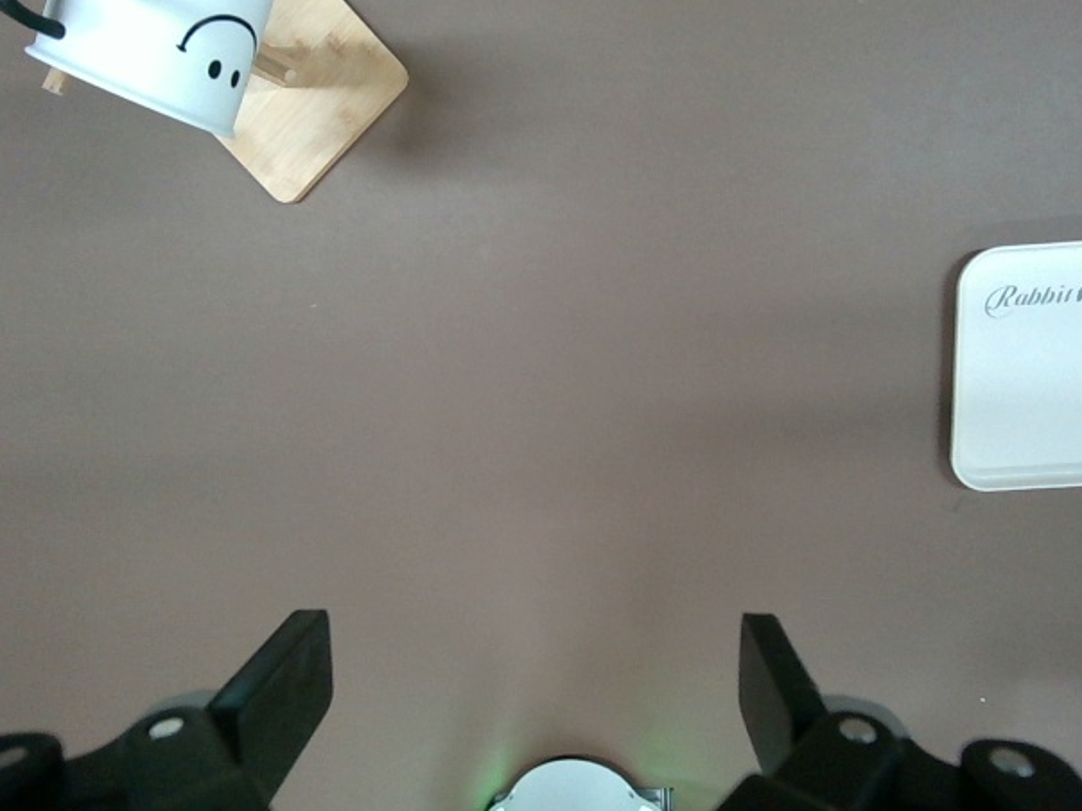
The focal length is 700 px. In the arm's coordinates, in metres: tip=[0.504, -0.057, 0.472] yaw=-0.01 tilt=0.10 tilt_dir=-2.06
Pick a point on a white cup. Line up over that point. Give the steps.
White cup: at (169, 40)
Going straight down, the gripper lands at: (594, 362)
Offset right in the picture ~ -0.190 m
Offset up in the picture ~ 0.197 m
Picture right, in the arm's axes = (cos(yaw), sin(yaw)) = (cos(-0.01), sin(-0.01)) = (1.000, -0.010)
Picture up, in the arm's axes = (-sin(yaw), cos(yaw)) = (0.010, 1.000)
Move = offset right * picture right + offset up * picture up = -0.190 * (1.000, -0.010) + 0.197 * (0.010, 1.000) = (-0.188, 0.199) m
Goal = tip + move = (0.504, -0.057) + (-0.188, 0.199) = (0.316, 0.142) m
Length of the move = sqrt((-0.188)**2 + 0.199**2) = 0.274 m
Already lined up (within 0.02 m)? 0.274 >= 0.02, so no
